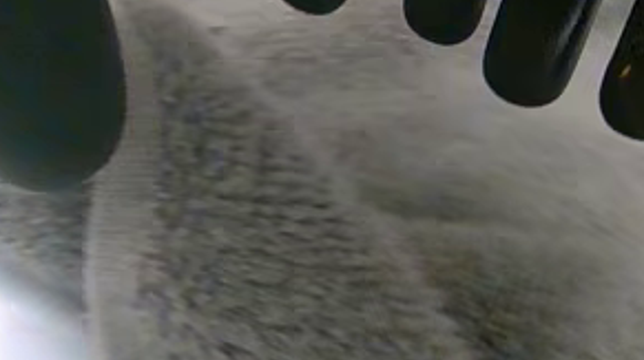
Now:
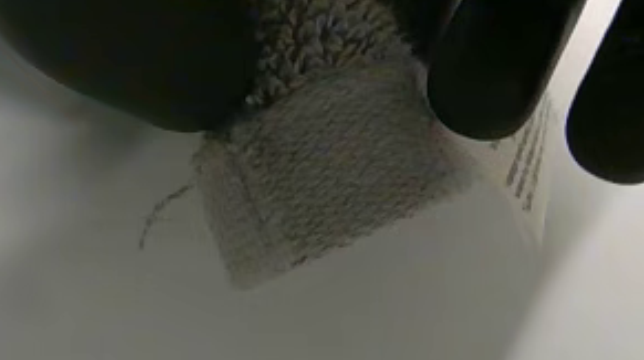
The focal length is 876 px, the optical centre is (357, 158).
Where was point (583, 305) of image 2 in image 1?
out of view
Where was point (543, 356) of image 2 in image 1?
out of view
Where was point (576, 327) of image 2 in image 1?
out of view
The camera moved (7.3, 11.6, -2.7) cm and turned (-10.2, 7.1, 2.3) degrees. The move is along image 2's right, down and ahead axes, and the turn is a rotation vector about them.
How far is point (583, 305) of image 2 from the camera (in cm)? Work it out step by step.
In image 1: out of view, so can't triangulate
Depth ≈ 17.8 cm
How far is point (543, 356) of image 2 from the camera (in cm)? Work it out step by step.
In image 1: out of view, so can't triangulate
Depth ≈ 16.8 cm
